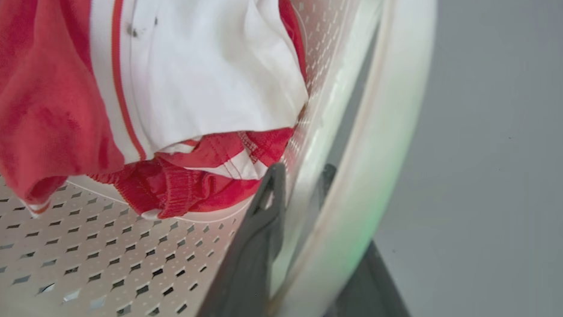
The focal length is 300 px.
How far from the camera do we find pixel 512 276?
0.312m

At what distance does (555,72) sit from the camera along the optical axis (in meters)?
0.332

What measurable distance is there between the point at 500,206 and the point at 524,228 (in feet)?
0.119

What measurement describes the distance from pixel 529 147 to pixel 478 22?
154 millimetres

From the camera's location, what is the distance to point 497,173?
1.032 ft

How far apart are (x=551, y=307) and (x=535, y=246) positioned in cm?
7.3

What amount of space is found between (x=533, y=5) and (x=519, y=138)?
16.7 cm

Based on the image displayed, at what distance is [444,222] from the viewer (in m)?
0.317

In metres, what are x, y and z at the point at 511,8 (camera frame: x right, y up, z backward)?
(0.274, 0.180, -0.333)

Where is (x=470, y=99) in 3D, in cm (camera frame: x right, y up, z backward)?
(20.9, 6.5, -31.7)

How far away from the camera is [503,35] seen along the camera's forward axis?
1.081ft

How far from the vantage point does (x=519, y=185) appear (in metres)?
0.313

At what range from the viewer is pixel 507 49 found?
32.9cm

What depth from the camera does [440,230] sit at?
31.8 cm

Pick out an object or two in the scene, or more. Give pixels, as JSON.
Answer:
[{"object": "white cloth", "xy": [202, 44]}]
